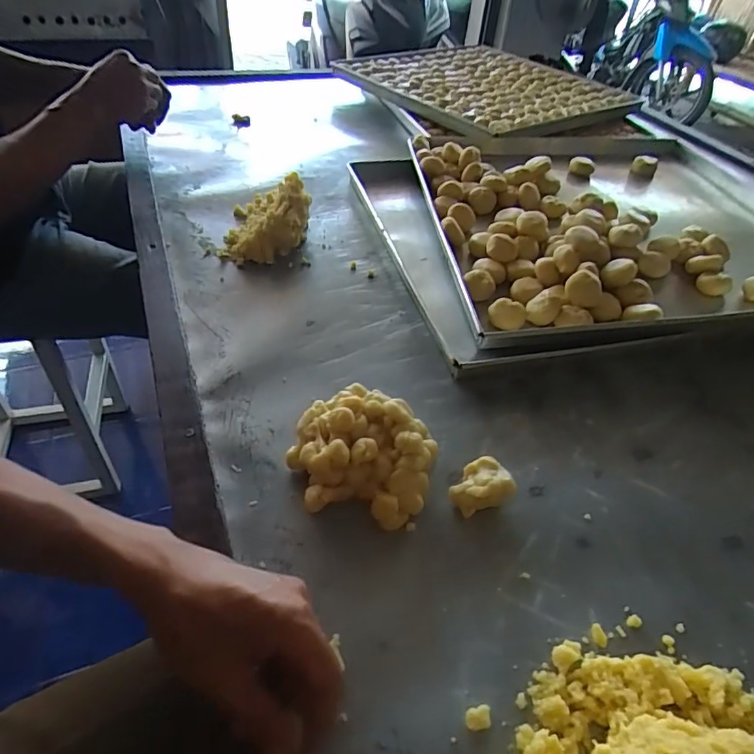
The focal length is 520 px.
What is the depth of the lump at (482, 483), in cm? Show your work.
Opposite edges: (457, 509), (505, 468)
Physical size ≈ 5.3 cm
Apparent size = sqrt((505 - 457)^2 + (509 - 468)^2) = 63 px
Distance from the camera = focal length * physical size / apparent size = 520 * 5.3 / 63 = 43.7 cm
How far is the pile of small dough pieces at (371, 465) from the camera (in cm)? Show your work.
Opposite edges: (287, 450), (428, 487)
Physical size ≈ 12.8 cm
Apparent size = sqrt((428 - 287)^2 + (487 - 450)^2) = 146 px
Distance from the camera = focal length * physical size / apparent size = 520 * 12.8 / 146 = 45.6 cm
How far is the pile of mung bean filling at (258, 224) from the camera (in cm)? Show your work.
Opposite edges: (218, 256), (311, 199)
Physical size ≈ 15.0 cm
Apparent size = sqrt((311 - 218)^2 + (256 - 199)^2) = 109 px
Distance from the camera = focal length * physical size / apparent size = 520 * 15.0 / 109 = 71.6 cm
